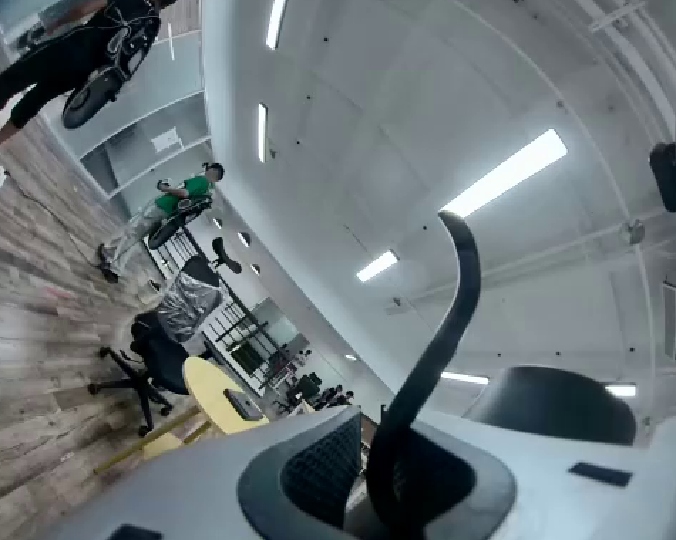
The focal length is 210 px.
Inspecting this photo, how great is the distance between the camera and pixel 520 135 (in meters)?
1.729

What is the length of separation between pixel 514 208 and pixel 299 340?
6.289 metres

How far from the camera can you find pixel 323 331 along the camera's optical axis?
6.415 meters

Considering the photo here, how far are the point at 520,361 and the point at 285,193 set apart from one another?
6652 millimetres

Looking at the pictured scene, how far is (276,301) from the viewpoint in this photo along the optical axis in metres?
6.503

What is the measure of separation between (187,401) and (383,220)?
4118mm

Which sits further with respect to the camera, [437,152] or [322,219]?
[322,219]

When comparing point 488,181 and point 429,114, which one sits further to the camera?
point 429,114

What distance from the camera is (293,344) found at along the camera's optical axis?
6393 millimetres

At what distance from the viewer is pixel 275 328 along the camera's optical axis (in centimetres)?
645.7

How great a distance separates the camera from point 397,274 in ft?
15.044

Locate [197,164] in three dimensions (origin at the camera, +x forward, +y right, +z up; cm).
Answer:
(507.0, -371.8, 283.8)

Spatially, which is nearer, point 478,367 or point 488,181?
point 488,181

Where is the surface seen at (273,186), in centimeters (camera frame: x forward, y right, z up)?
(578.8, -176.5, 228.9)

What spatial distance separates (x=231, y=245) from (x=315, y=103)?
544.0 cm

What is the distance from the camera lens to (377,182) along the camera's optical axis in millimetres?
3717

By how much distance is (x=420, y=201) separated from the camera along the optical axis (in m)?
3.225

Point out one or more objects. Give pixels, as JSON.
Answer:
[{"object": "thin dark curved strip", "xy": [457, 314]}]
